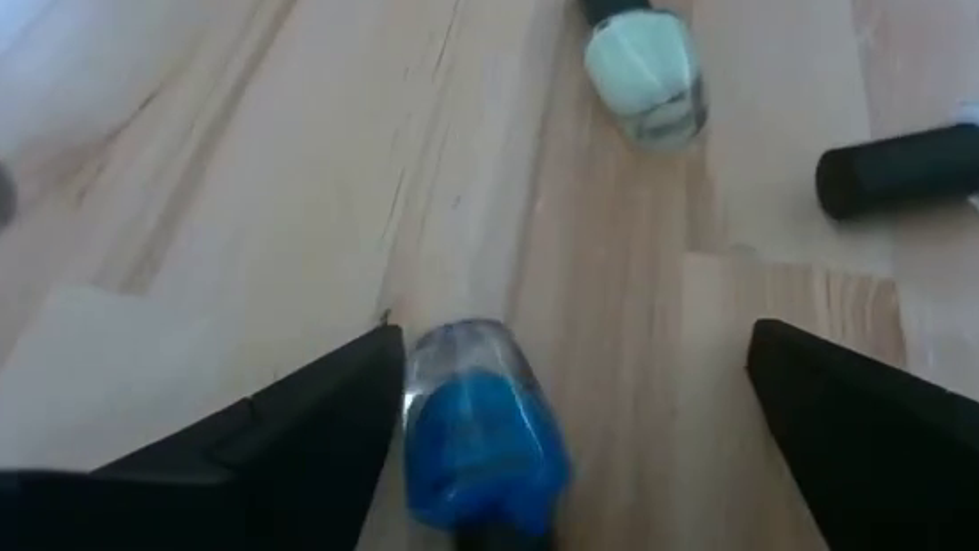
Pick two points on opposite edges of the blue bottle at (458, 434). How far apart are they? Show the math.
True size ≈ 2.6 cm
Opposite edges: (404, 434), (558, 434)
Size in pixels = 558 - 404 = 154 px
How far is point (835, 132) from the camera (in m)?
0.137
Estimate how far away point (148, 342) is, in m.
0.114
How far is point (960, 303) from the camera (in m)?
0.116
